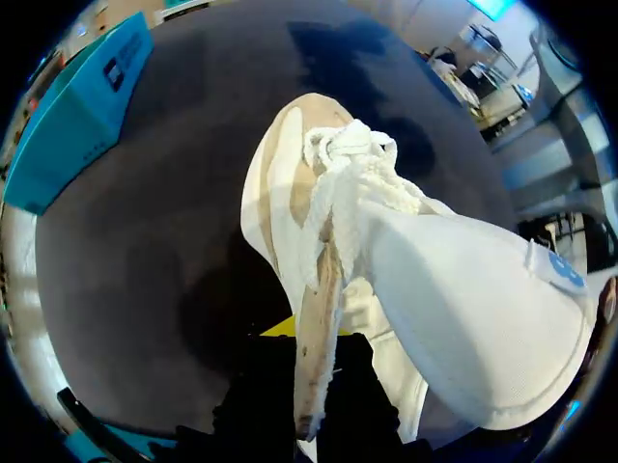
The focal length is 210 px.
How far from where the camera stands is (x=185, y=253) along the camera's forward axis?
0.168 metres

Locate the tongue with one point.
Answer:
(483, 308)

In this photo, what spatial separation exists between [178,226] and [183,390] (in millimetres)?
177

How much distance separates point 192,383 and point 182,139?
0.882 ft

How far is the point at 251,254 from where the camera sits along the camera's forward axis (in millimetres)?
177

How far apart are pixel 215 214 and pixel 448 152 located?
1.068ft

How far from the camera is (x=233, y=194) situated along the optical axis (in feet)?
0.602

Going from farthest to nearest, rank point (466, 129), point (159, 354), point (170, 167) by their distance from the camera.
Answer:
point (466, 129) → point (170, 167) → point (159, 354)

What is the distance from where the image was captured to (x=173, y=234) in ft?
0.553

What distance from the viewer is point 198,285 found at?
0.165 m

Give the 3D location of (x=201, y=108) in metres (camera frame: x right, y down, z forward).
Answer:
(-0.133, -0.162, 0.195)

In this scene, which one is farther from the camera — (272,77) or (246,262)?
(272,77)

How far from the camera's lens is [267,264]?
0.178 metres

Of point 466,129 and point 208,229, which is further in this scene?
point 466,129

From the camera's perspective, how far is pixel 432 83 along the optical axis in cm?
27.6

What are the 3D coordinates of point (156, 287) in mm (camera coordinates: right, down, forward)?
(-148, 51, 157)

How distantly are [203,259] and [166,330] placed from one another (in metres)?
0.086

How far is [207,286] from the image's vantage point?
16.6 cm
